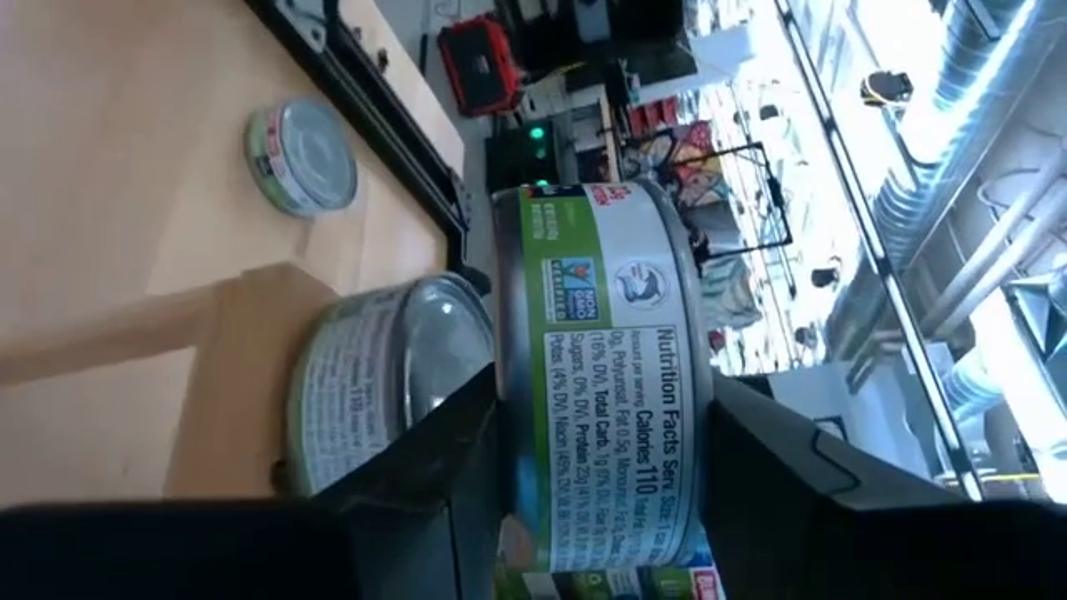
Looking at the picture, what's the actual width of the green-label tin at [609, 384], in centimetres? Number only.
3.2
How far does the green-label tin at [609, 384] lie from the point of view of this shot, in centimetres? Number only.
8.5
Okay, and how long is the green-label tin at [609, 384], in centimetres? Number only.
6.7
